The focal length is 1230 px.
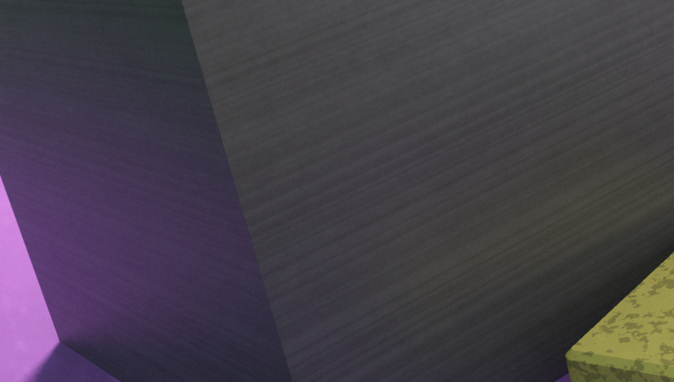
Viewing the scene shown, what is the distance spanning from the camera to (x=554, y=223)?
364 mm

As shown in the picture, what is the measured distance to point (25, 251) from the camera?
616 millimetres

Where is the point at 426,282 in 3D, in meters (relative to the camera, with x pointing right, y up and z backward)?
(0.025, -0.025, -0.340)

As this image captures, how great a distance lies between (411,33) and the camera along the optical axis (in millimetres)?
325

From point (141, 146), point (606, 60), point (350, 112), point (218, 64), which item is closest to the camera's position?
point (218, 64)

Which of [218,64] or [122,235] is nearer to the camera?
[218,64]

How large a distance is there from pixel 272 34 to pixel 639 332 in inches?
5.06

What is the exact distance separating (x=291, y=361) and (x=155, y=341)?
0.093 m

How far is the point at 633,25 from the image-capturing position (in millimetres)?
371

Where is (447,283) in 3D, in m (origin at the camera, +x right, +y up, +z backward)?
(0.031, -0.026, -0.345)

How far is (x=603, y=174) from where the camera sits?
0.373 m

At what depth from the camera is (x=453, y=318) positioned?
34.8 centimetres

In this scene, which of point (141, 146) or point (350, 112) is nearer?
point (350, 112)

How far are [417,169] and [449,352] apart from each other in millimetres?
55

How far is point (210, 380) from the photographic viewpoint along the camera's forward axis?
1.216ft

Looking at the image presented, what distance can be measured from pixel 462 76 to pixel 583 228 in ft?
0.224

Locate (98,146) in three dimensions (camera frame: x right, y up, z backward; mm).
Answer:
(-72, 13, -372)

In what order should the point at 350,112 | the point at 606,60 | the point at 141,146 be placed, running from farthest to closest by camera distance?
1. the point at 606,60
2. the point at 141,146
3. the point at 350,112

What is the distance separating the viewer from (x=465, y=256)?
1.138ft

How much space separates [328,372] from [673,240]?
0.439ft

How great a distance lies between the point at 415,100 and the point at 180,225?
0.074m

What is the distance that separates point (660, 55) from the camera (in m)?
0.379
